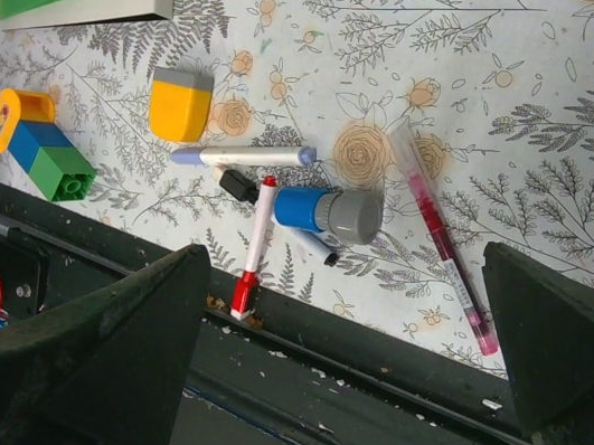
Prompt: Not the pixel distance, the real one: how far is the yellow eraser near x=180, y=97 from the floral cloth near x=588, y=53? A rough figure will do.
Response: My estimate is 27 cm.

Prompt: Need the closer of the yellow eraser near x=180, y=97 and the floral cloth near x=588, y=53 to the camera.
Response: The nearer one is the floral cloth.

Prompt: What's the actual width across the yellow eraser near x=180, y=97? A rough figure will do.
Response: I'd say 4 cm.

